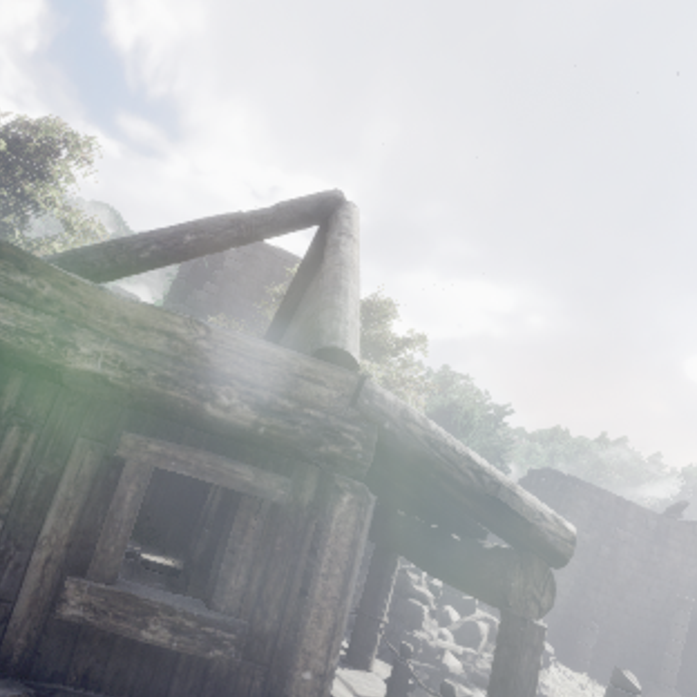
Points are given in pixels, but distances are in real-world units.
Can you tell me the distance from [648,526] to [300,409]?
2533 cm

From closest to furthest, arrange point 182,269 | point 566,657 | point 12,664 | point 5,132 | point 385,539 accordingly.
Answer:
1. point 12,664
2. point 385,539
3. point 5,132
4. point 566,657
5. point 182,269

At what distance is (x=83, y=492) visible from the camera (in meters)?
5.44

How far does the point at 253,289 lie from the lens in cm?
2949

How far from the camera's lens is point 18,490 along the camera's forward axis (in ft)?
17.5

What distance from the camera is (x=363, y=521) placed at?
19.2 feet

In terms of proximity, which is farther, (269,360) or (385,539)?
(385,539)

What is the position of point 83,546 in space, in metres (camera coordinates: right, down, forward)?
(-1.95, 1.48, 5.36)

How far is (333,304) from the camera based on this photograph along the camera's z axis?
686 cm

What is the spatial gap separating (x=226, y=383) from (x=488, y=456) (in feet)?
124

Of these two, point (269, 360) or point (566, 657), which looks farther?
point (566, 657)

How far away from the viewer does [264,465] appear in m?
5.80

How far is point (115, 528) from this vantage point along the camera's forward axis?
538cm

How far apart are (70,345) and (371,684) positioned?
259 inches

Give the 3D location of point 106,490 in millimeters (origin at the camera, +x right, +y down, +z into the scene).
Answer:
(-1823, 1090, 5473)

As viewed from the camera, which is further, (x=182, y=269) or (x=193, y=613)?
(x=182, y=269)

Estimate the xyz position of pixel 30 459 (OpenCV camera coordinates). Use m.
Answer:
(-2.35, 0.84, 5.40)

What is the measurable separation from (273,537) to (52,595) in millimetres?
1641

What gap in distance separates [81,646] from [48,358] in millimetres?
2124

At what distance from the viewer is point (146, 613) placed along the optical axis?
5.28 m

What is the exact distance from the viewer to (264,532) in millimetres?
5692

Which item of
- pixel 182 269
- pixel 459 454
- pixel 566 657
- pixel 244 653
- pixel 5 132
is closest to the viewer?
pixel 244 653

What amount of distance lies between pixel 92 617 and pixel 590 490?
24315 millimetres
